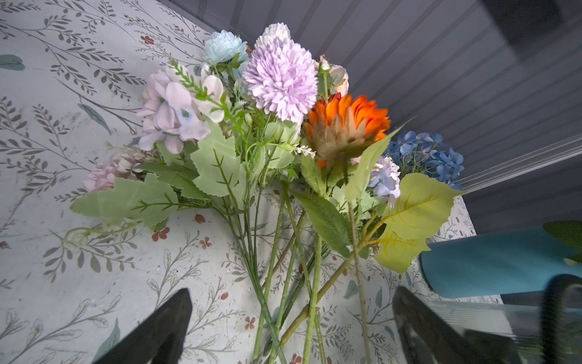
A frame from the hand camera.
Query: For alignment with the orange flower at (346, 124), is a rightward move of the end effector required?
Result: yes
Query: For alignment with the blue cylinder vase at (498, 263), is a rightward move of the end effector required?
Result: yes
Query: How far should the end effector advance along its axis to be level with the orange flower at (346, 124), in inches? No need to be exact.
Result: The approach depth from the fingertips to the orange flower at (346, 124) is about 6 in.
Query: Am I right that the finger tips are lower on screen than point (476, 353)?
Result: No.
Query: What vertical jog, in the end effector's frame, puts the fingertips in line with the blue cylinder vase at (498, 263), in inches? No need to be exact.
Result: The up/down move of the end effector in its own frame that lines it up with the blue cylinder vase at (498, 263) is 6 in down.
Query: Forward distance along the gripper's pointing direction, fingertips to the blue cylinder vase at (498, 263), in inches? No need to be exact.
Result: The gripper's remaining advance to be level with the blue cylinder vase at (498, 263) is 7 in.
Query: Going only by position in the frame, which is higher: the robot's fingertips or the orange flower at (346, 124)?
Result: In the frame, the orange flower at (346, 124) appears higher than the robot's fingertips.
